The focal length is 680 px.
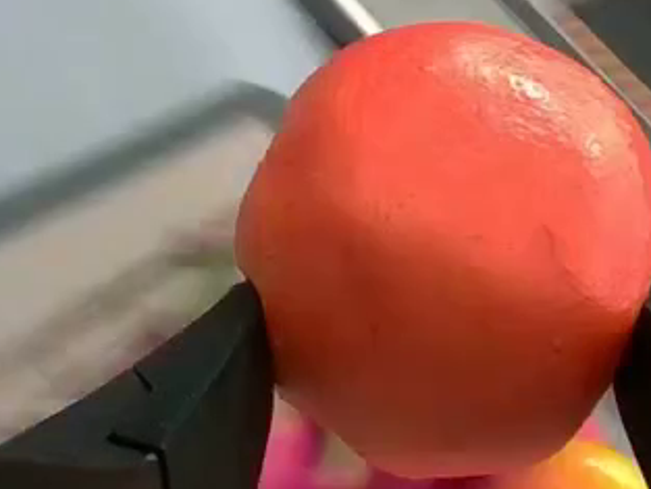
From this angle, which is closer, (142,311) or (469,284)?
(469,284)

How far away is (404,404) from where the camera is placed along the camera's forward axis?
0.087m

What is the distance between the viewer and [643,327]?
89 mm

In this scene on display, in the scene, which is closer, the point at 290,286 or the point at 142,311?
the point at 290,286

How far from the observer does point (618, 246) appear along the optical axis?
0.082 metres

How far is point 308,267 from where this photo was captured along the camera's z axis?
8.8cm

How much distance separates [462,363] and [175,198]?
330 mm

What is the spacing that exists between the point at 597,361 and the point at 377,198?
0.036m

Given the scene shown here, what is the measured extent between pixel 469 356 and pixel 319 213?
0.084 feet

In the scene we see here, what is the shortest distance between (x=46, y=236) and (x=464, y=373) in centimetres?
33.3

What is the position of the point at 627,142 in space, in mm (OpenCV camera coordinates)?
(41, -14, 87)

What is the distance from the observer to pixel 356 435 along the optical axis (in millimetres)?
96

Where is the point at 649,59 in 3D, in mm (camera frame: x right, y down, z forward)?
(886, -504, 1738)

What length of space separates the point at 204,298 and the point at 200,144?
3.82 inches

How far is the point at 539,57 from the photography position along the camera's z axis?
91 mm

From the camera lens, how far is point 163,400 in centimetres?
7.1

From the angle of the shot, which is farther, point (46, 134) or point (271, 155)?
point (46, 134)

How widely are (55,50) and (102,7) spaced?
45mm

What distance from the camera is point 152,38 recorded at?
0.438 m

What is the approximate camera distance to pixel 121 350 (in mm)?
355

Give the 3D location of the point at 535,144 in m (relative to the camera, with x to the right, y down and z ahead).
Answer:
(0.027, -0.013, 0.083)
